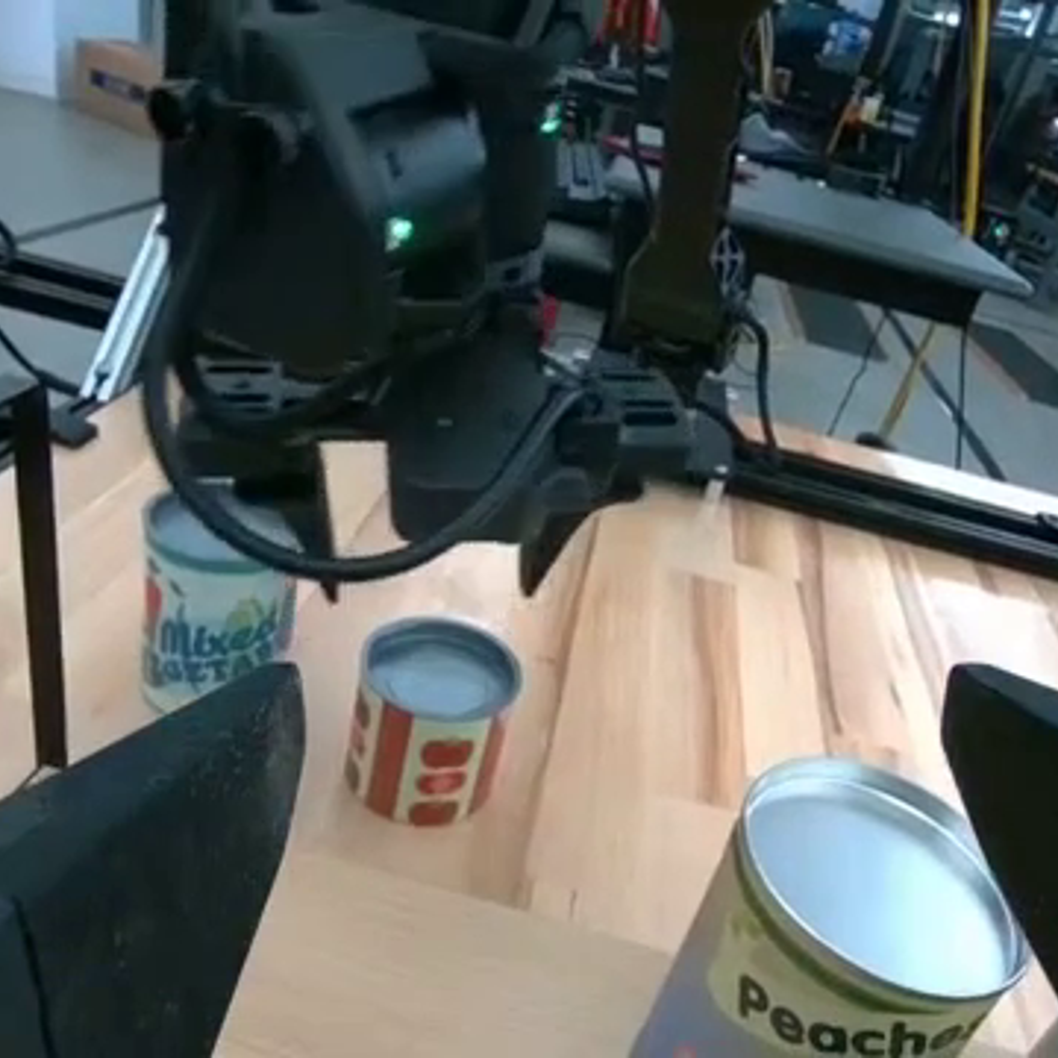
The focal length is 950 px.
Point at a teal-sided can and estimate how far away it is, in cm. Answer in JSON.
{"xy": [218, 601], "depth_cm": 37.9}
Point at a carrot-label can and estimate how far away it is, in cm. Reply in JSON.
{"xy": [442, 674], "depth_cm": 38.4}
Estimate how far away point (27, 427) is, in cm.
24.8
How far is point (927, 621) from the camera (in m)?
0.623
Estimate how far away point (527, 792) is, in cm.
41.1
